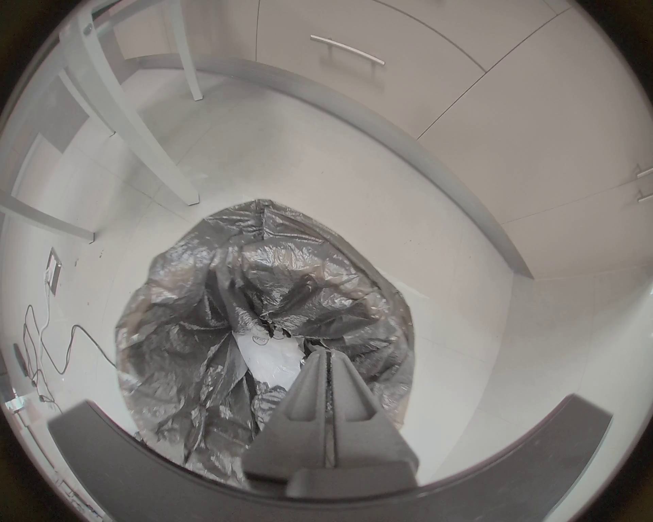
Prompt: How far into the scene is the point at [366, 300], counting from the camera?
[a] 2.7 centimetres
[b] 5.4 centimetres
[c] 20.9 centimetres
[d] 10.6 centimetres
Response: d

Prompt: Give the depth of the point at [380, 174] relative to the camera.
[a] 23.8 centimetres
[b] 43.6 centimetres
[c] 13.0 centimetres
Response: b

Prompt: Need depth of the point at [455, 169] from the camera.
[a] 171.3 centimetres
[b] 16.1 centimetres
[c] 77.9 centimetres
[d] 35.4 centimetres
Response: d

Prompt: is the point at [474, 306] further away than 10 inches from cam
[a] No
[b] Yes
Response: b

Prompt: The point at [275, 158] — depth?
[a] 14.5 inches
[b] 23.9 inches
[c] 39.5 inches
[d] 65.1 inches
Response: a

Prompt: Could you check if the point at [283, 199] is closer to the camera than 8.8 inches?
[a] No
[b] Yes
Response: a

